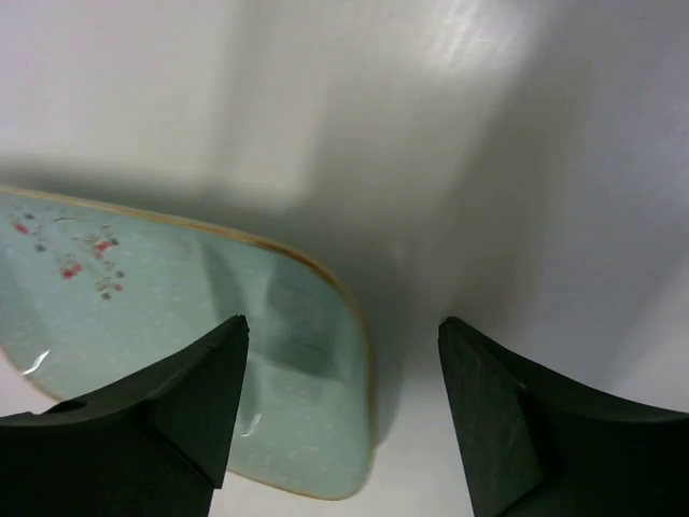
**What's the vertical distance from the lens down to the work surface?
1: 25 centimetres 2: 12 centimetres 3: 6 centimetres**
2

